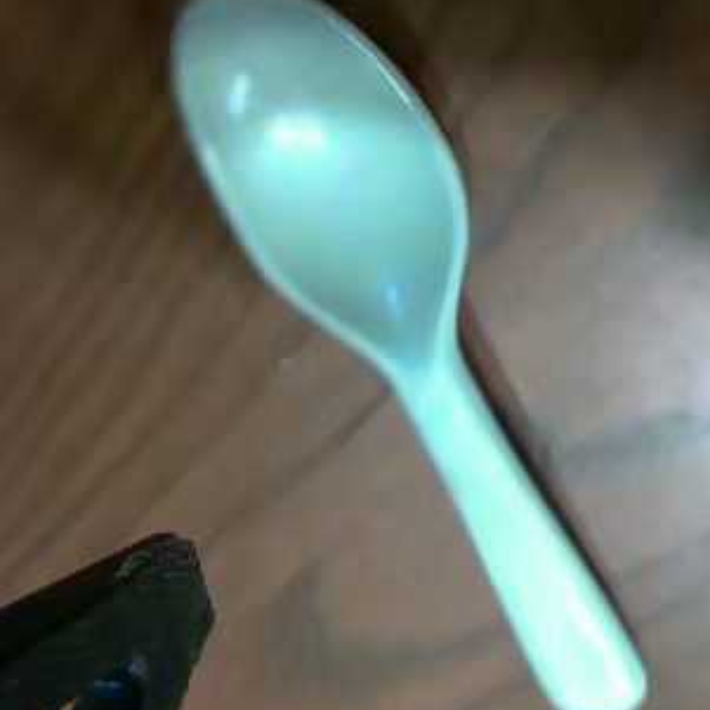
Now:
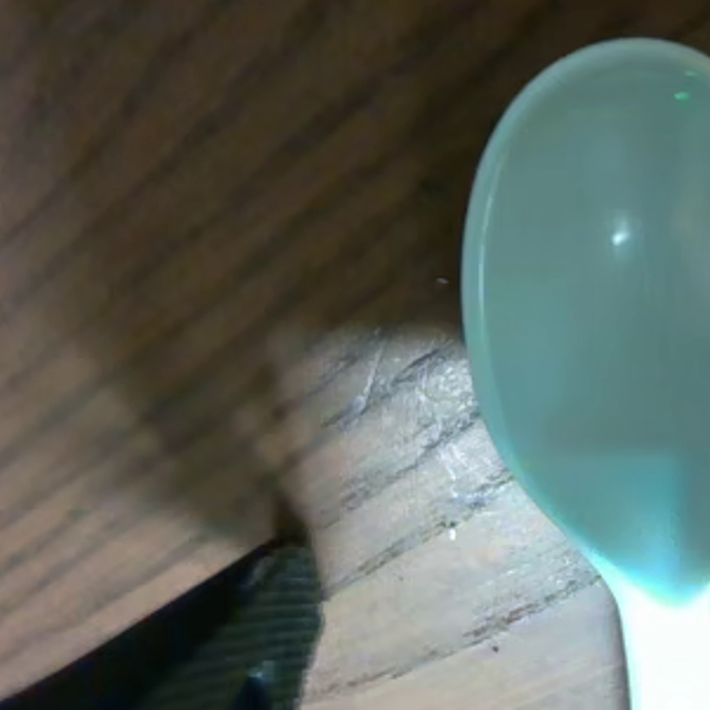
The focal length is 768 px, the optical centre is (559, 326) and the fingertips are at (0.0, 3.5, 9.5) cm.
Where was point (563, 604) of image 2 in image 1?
[384, 407]
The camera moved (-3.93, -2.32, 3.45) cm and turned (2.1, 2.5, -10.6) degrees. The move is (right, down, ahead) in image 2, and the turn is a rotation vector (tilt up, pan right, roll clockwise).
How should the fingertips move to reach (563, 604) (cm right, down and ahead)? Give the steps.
Match in image 1: (384, 407)
Lens distortion: small
Without the rotation = (384, 407) rotated by (-2.1, -2.5, 10.6) degrees = (333, 399)
Disparity in x = 333 - 563 = -230 px
Pixels from centre = 333 - 559 = -226 px
Depth = (focal length · move right - pixels from centre · move ahead) / disparity = (768 · (-3.93) - (-226) · 3.45) / (-230) = (-3018.24 - (-779.7)) / (-230) = -2238.54 / (-230) = 9.7 cm
Right of the camera = (x - centre x) · depth / focal length = (563 - 559) · 9.7 / 768 = 0.1 cm
Down from the camera = (y - centre y) · depth / focal length = (604 - 326) · 9.7 / 768 = 3.5 cm
From the fingertips = (right, down, depth) - fingertips = (0.1, 3.5, 9.7) - (0.0, 3.5, 9.5) = (0.1, 0.0, 0.2) cm
Would the fingertips close on that exact spot? yes
